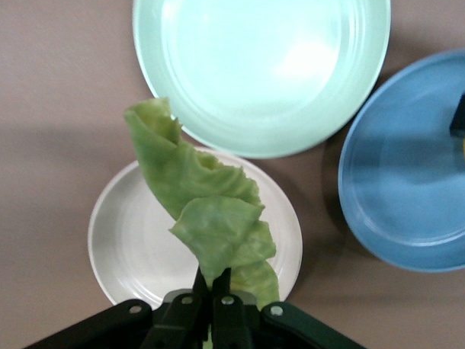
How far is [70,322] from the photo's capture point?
1.056 feet

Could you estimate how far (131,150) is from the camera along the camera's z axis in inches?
10.86

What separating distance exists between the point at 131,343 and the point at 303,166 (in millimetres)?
212

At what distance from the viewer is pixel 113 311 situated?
11.2 cm

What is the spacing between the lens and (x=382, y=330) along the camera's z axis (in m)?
0.324

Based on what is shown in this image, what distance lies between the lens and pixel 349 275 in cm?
30.7

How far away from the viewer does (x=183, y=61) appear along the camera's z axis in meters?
0.247

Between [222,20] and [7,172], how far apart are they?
0.244m

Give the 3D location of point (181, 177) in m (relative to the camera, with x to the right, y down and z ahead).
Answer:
(-0.022, 0.001, 0.129)

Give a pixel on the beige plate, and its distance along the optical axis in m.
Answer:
(124, 248), 0.289 m

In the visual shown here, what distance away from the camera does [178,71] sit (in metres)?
0.247

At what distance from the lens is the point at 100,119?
26.9cm

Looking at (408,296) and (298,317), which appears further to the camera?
(408,296)

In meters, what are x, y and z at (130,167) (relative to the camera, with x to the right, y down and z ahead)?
(-0.087, -0.006, 0.253)

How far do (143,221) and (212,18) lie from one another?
19.2 centimetres

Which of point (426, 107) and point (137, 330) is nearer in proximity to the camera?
point (137, 330)

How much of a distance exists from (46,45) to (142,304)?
24.7cm

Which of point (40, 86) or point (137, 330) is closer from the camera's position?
point (137, 330)
